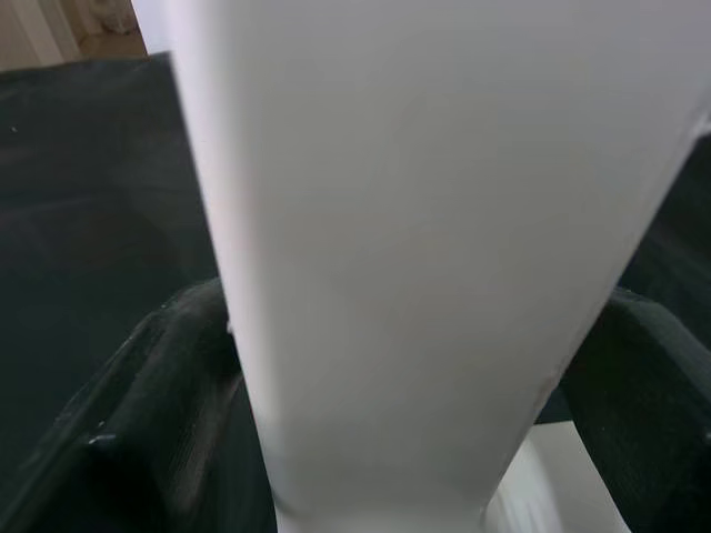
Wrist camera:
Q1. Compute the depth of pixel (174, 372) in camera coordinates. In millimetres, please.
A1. 61

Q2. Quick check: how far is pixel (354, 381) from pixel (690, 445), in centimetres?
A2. 4

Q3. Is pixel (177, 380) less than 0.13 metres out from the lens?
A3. yes

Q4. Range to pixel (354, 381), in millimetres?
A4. 60

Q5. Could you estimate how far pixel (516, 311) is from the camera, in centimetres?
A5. 6

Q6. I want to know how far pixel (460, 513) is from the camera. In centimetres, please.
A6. 9

